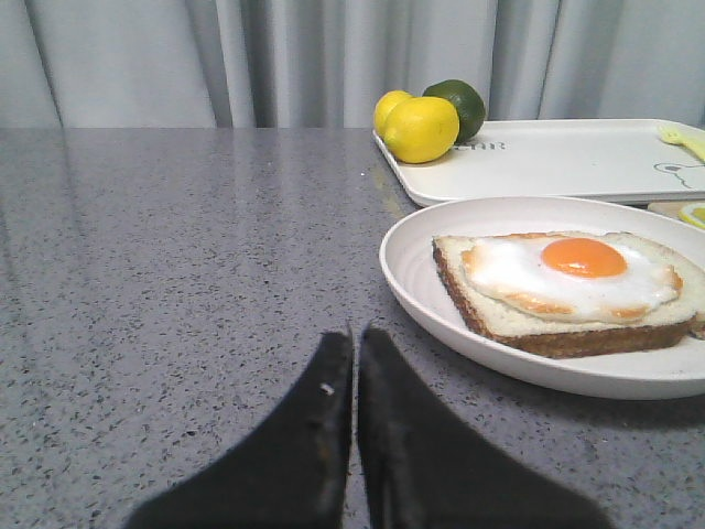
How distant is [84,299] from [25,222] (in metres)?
0.148

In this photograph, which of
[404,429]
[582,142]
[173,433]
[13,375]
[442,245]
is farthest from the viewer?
[582,142]

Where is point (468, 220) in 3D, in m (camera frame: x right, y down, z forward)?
(0.077, -0.013, 0.361)

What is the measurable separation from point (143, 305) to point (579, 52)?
619 mm

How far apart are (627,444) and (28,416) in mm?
230

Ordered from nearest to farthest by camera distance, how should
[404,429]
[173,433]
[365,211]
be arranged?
[404,429] → [173,433] → [365,211]

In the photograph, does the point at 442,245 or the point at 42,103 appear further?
the point at 42,103

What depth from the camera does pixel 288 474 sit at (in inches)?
2.57

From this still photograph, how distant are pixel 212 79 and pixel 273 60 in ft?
0.269

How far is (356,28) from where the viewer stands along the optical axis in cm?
65.1

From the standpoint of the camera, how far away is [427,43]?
2.234 ft

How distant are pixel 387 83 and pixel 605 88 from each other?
30.2 cm

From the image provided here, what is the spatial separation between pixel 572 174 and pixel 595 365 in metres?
0.302

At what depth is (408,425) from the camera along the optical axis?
0.250ft

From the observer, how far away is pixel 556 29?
2.194 ft

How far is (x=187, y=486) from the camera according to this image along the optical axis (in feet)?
0.205

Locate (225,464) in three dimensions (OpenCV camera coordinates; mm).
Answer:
(-16, 28, 67)

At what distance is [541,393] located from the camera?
226 millimetres

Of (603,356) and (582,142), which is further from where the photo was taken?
(582,142)

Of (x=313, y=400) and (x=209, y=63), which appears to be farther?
(x=209, y=63)

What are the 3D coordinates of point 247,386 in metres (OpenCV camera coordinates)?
(-0.045, 0.062, 0.231)

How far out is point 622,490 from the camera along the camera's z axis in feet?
0.595

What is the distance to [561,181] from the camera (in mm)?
486
